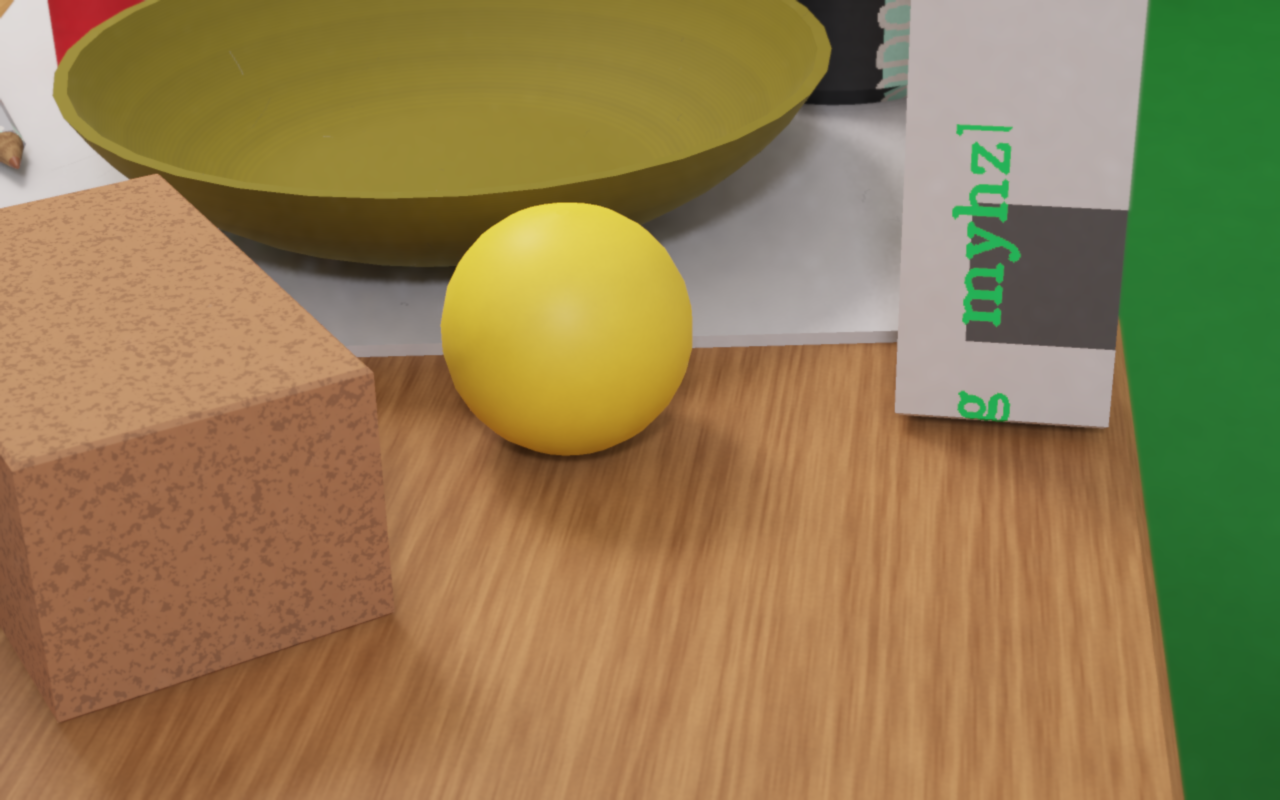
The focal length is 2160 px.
- Check whether the distance from the camera to the box at column 171, row 453 exceeds 200 millimeters.
- yes
- Check whether the distance from the camera to the bowl at column 434, row 110 exceeds 200 millimeters.
- yes
- Check whether the distance from the camera to the ball at column 567, row 328 exceeds 800 millimeters.
- no
- Check whether the distance from the camera to pixel column 894, row 322 exceeds 1000 millimeters.
- no
- Check whether the distance from the camera to pixel column 193, row 537 exceeds 700 millimeters.
- no
- Check whether the distance from the camera to pixel column 445, row 268 exceeds 700 millimeters.
- no
